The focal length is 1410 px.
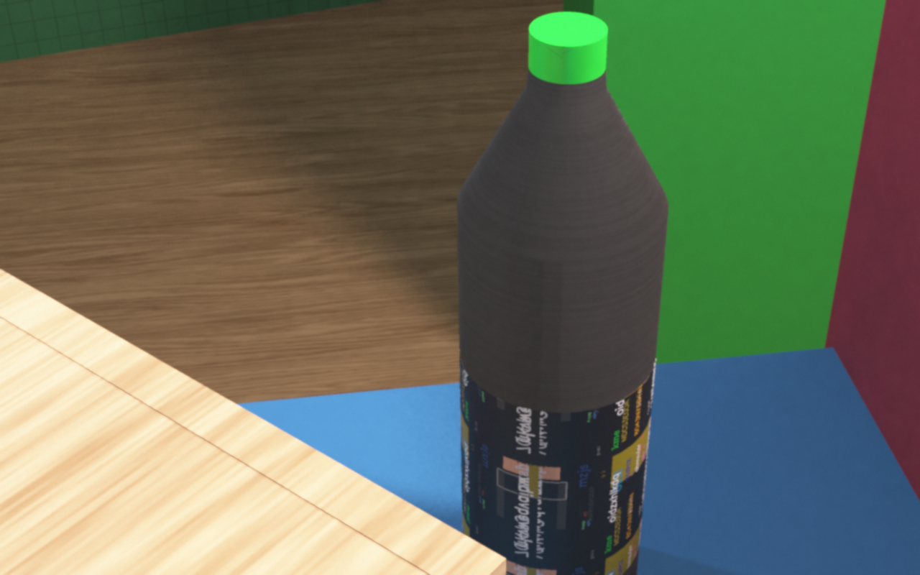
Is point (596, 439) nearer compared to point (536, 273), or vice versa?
point (536, 273)

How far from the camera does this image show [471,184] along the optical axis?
57.8 centimetres

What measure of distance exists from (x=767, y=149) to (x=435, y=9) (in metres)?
1.52

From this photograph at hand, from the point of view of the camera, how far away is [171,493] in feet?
1.34

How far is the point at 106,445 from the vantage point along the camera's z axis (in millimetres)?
427

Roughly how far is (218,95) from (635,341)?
2.32m

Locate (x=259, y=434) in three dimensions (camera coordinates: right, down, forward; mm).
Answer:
(-61, 45, 429)

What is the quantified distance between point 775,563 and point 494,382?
225mm

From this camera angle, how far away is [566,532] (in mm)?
638

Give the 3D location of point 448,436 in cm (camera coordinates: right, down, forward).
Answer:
(-0.6, 8.6, 81.6)

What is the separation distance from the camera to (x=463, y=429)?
2.120 feet

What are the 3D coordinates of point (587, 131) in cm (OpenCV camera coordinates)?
(4.9, -6.0, 54.5)

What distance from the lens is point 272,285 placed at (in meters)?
2.27

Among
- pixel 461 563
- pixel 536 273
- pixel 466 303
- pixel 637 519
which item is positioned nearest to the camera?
pixel 461 563

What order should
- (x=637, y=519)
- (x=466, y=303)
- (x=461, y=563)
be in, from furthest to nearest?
(x=637, y=519) > (x=466, y=303) > (x=461, y=563)

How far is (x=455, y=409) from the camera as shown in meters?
0.83

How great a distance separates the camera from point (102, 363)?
0.46 metres

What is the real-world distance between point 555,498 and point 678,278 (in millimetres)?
1227

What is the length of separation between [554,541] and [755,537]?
157mm

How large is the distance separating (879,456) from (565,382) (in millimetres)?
292

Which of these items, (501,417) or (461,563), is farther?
(501,417)

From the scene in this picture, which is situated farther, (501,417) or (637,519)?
(637,519)

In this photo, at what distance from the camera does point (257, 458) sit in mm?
420
